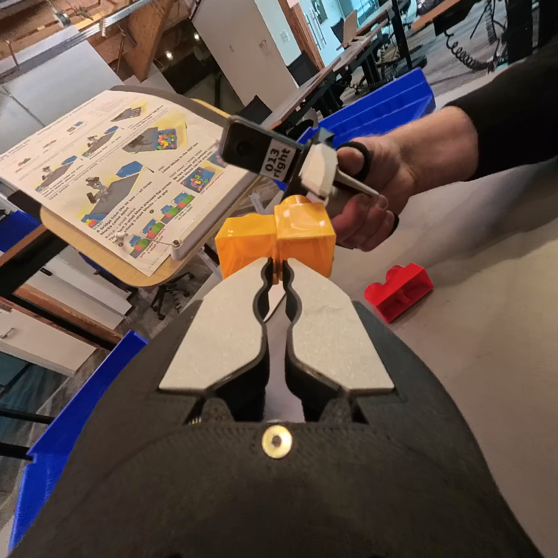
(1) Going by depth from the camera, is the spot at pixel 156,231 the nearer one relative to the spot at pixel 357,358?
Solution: No
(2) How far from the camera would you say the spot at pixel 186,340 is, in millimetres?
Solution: 77 mm
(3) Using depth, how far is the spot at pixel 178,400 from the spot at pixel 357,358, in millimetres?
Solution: 52 mm
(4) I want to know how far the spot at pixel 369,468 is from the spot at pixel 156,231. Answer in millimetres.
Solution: 363 mm
